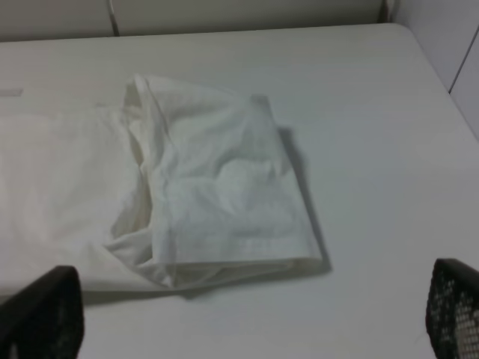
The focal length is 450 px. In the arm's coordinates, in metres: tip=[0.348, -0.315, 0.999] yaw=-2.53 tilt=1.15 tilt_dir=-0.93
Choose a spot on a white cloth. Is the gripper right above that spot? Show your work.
White cloth: at (165, 192)
Going straight down, the gripper lands: below the image
Gap right in the image ≈ -0.078 m
Gap up in the image ≈ 0.225 m
Image right, in the arm's axes = (cos(yaw), sin(yaw)) = (cos(-2.53), sin(-2.53)) = (-0.819, -0.574)
Image up, in the arm's axes = (-sin(yaw), cos(yaw)) = (0.574, -0.819)
Move = gap right · image right + gap up · image up = -0.078 · (-0.819, -0.574) + 0.225 · (0.574, -0.819) = (0.193, -0.140) m
Target = tip + move = (0.348, -0.315) + (0.193, -0.140) = (0.541, -0.455) m
Distance to move = √(0.193² + (-0.140)²) = 0.238 m
Lined up (within 0.02 m)? 0.238 ≥ 0.02, so no
